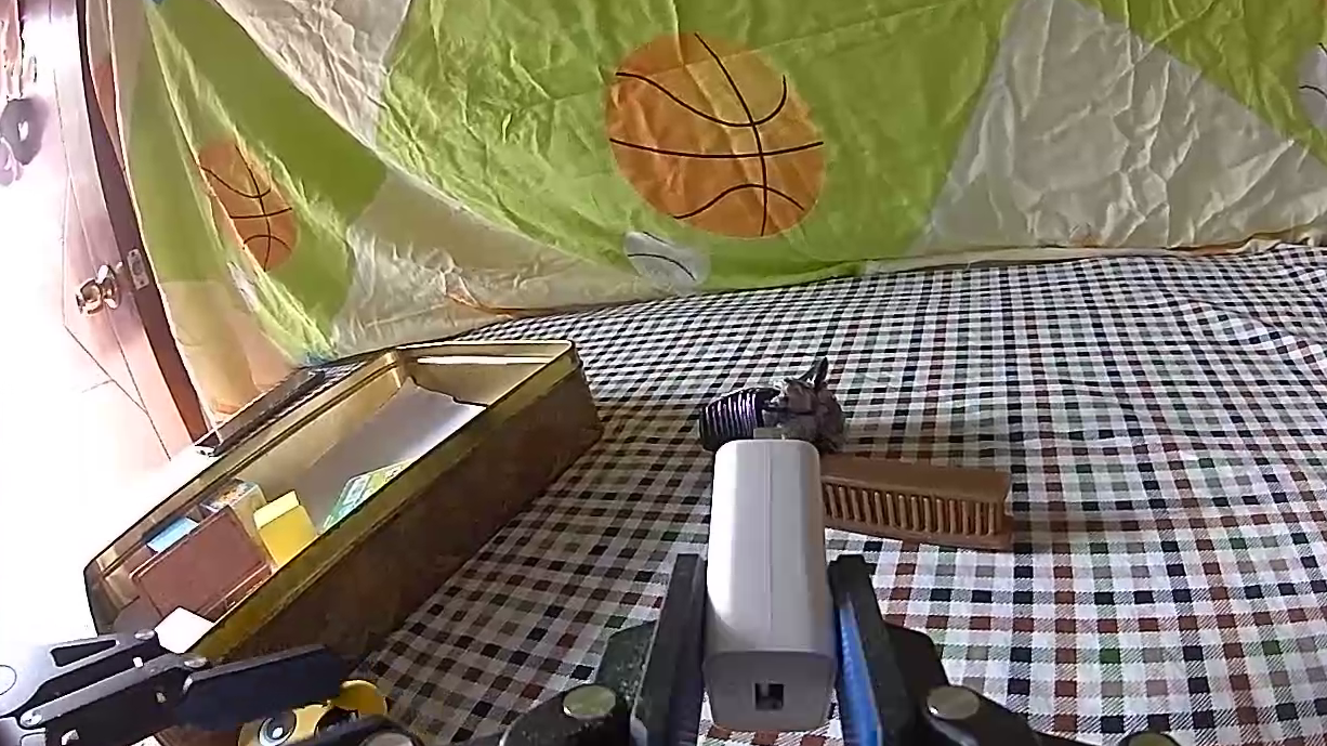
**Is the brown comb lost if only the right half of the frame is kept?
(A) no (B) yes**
A

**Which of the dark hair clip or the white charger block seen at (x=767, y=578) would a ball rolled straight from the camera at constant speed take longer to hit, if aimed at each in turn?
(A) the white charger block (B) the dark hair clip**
B

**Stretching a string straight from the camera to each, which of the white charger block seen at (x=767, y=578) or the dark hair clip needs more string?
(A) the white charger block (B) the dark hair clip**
B

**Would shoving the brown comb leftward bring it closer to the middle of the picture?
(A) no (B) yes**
B

